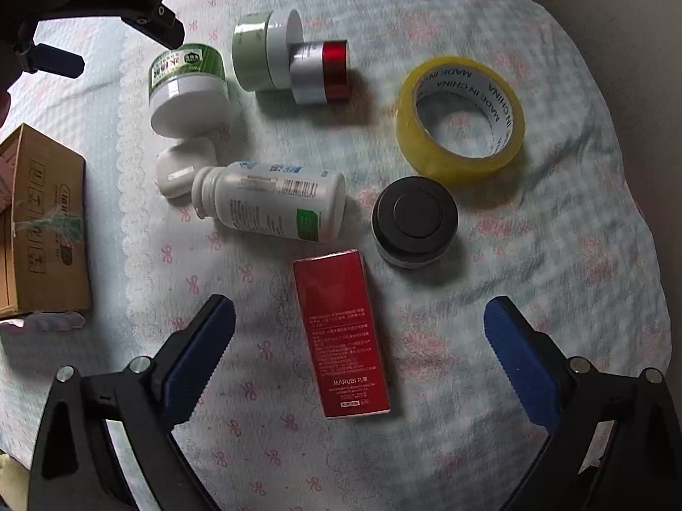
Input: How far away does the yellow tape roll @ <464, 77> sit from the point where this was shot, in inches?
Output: 8.6 in
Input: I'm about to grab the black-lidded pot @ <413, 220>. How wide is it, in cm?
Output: 5.2 cm
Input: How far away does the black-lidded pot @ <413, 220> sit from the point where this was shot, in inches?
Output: 7.1 in
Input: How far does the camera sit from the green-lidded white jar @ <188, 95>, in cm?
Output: 18.5 cm
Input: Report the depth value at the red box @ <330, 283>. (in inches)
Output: 6.9 in
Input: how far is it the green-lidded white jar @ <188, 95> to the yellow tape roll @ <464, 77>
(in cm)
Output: 21.1 cm
